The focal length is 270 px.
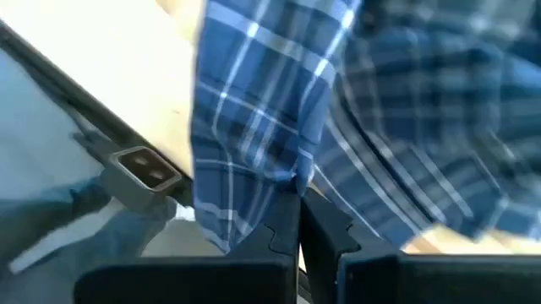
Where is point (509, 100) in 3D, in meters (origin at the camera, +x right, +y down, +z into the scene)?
(0.147, -0.032, 0.169)

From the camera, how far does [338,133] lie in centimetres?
21.3

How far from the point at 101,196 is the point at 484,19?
34.0cm

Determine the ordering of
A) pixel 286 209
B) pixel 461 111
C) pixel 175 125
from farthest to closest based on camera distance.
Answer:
pixel 175 125, pixel 461 111, pixel 286 209

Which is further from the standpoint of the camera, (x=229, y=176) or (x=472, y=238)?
(x=472, y=238)

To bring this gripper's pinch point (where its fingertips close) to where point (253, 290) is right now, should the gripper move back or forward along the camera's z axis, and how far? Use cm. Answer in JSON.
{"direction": "back", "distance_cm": 7.4}

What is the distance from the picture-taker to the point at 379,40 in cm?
18.2

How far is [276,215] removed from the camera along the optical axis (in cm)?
7.8

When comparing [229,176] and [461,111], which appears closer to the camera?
[229,176]

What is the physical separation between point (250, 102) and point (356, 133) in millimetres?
125

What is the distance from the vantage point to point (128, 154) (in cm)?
21.7

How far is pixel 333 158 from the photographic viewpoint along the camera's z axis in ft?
0.716

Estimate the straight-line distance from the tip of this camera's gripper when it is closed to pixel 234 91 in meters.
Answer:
0.051

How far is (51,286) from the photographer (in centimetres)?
24.9

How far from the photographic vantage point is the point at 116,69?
24.2 centimetres

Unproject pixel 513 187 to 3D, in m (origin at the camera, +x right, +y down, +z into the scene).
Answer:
(0.174, 0.025, 0.197)

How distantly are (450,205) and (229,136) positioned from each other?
192mm

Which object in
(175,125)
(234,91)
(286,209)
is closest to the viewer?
(286,209)

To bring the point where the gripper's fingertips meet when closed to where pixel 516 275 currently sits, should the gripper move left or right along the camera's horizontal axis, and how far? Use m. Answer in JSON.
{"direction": "right", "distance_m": 0.020}

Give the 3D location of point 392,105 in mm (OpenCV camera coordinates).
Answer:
(86, -34, 198)

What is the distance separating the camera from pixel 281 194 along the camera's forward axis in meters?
0.096

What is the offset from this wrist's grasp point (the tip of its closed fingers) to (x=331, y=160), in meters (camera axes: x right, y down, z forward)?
(0.036, -0.012, 0.110)

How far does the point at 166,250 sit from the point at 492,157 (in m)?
0.278

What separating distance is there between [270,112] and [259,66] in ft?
0.063

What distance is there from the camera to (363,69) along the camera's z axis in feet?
0.637

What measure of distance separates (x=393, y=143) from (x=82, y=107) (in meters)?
0.272

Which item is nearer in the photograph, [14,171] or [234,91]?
[234,91]
